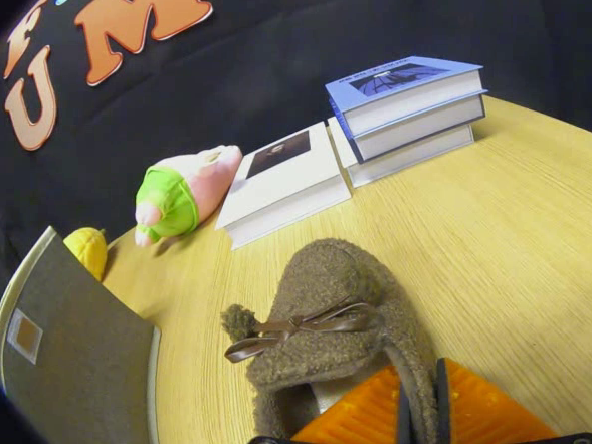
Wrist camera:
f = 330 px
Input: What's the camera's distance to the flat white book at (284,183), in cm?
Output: 39.8
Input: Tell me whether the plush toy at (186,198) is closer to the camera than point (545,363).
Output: No
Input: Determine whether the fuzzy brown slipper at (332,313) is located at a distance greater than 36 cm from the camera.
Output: No
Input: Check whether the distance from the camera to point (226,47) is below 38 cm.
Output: No
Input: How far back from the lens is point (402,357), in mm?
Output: 120
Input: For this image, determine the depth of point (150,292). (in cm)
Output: 42.8
